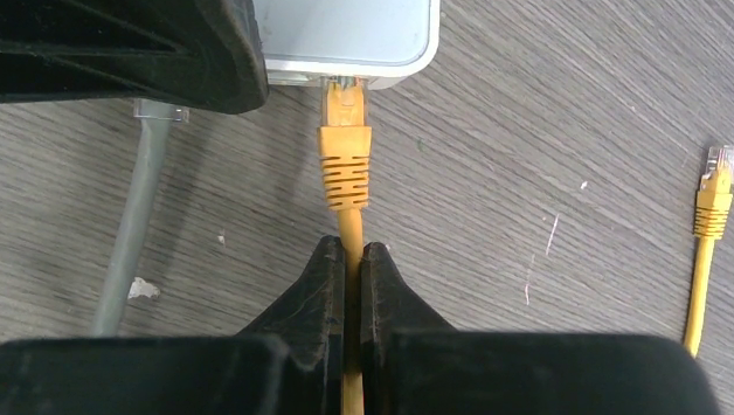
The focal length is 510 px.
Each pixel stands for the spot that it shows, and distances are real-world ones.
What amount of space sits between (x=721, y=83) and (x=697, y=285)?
98 mm

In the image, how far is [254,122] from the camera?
0.15 metres

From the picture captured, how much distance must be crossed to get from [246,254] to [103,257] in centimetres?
3.9

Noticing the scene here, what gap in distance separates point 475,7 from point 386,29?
0.233ft

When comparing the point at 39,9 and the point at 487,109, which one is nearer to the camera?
the point at 39,9

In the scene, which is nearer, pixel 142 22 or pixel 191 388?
pixel 191 388

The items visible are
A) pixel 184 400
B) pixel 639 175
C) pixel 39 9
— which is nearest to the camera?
pixel 184 400

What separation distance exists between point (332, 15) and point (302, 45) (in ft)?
0.03

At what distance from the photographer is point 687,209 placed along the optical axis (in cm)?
23.8

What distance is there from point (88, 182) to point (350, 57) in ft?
0.26

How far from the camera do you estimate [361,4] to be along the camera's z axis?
4.72 inches

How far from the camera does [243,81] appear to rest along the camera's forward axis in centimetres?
10.6

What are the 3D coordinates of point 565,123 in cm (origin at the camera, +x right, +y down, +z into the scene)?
(7.9, -3.4, 20.1)

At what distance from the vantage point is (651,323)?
0.24 meters

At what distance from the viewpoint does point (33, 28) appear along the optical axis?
0.222ft

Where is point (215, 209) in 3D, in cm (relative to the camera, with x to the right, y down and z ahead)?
(-4.5, 0.1, 15.1)

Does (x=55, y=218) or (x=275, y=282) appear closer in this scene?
(x=55, y=218)

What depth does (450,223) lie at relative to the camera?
0.18 metres

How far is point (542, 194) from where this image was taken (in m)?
0.20

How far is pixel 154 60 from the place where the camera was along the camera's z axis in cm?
9.2

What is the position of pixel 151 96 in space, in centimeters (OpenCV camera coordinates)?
(-4.5, -2.3, 10.5)

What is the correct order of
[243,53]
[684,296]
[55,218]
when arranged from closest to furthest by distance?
[243,53], [55,218], [684,296]

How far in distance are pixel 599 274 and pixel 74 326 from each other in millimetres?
199
